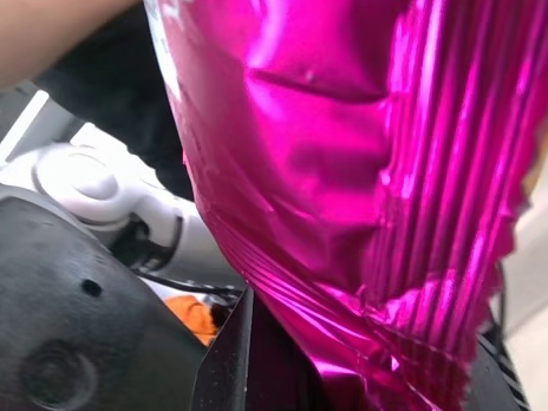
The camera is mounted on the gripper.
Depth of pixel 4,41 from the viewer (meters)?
0.448 m

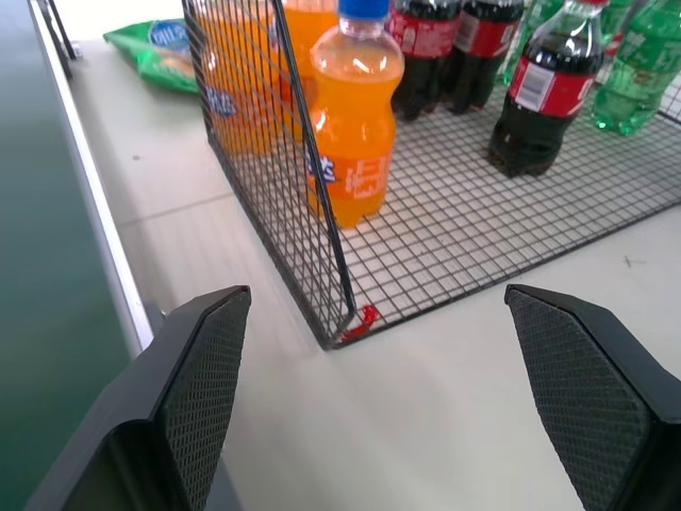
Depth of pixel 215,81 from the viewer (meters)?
0.303 m

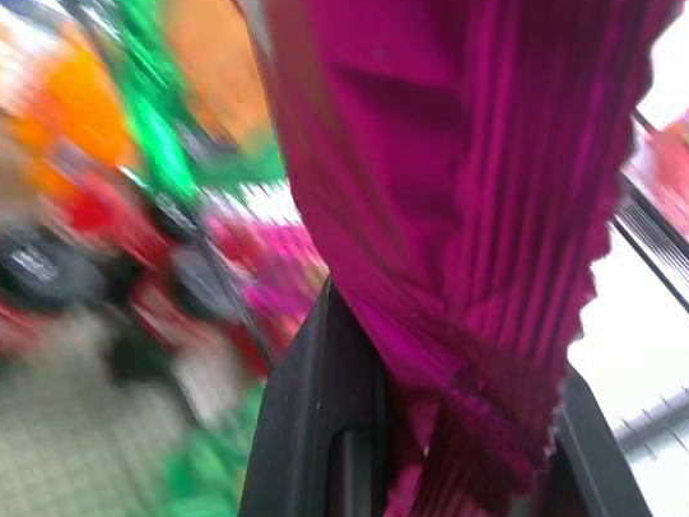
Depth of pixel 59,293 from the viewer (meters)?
0.249 m

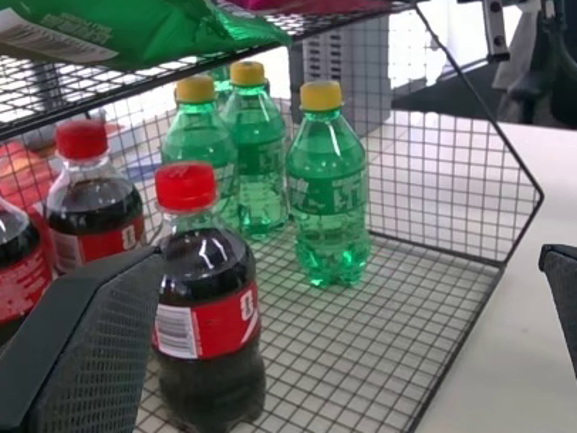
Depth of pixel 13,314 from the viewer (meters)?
0.306 m

